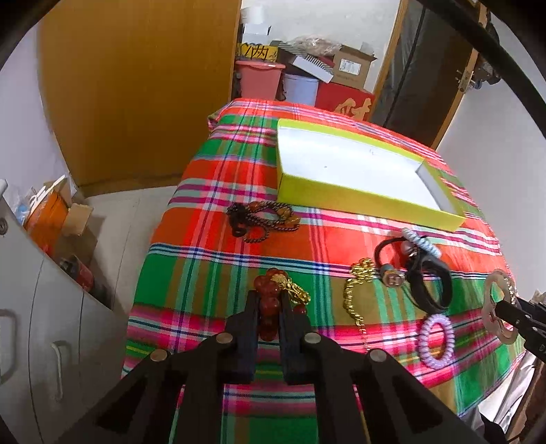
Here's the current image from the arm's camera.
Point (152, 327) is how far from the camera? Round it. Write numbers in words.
Eleven centimetres.
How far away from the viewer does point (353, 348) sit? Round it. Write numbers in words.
Thirteen centimetres.
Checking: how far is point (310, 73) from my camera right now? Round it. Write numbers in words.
Eighty-six centimetres.
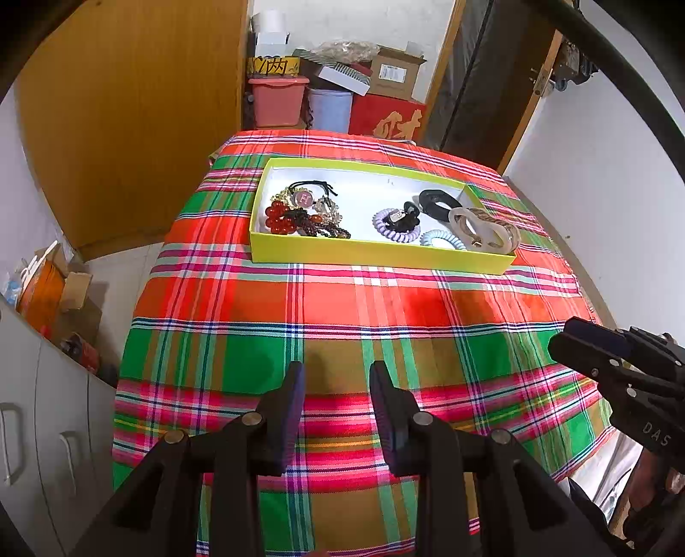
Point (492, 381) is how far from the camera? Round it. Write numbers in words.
Nineteen centimetres.
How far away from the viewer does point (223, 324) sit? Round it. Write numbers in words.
Nineteen centimetres.
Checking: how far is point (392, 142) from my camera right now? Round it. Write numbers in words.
Forty-five centimetres.
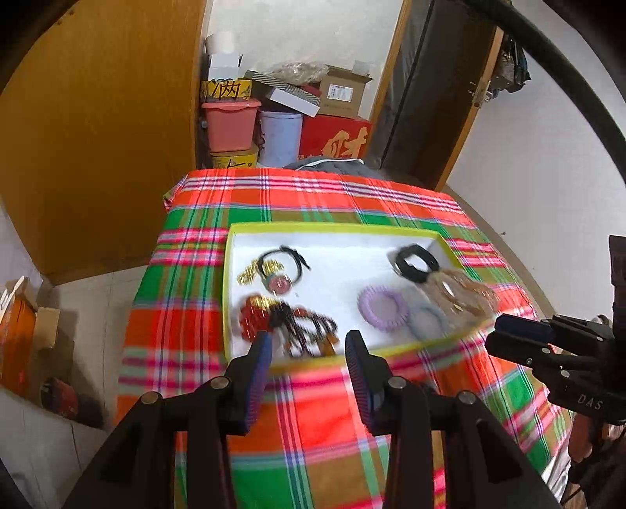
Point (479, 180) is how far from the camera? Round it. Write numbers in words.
One hundred forty-eight centimetres.
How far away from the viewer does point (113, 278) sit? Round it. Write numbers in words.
Seventy-one centimetres.
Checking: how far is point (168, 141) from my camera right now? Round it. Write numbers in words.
Fifty centimetres.
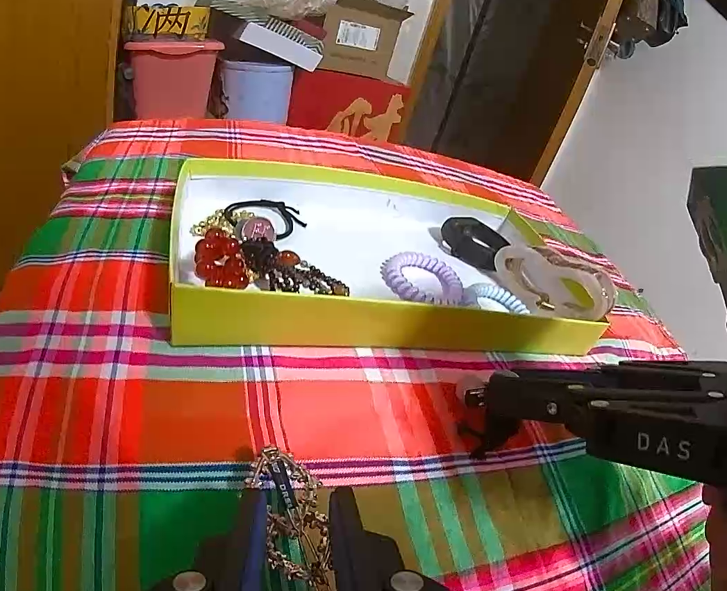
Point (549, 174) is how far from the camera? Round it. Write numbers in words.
Two hundred four centimetres.
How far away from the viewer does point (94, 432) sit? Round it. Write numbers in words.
Thirteen centimetres.
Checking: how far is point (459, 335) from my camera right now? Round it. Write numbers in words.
Twenty-three centimetres.
